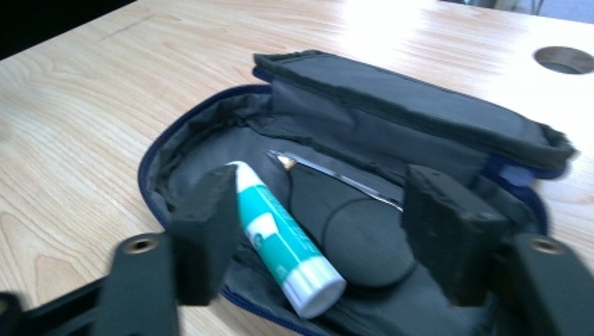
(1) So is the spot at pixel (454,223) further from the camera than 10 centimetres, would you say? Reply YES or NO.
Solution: NO.
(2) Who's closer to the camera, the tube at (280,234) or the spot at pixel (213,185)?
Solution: spot at pixel (213,185)
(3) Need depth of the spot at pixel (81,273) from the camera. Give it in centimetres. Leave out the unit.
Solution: 18
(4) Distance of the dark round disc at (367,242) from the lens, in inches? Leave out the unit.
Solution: 7
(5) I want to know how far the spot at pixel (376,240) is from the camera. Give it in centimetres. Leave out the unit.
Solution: 17
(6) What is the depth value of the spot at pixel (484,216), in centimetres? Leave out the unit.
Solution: 7
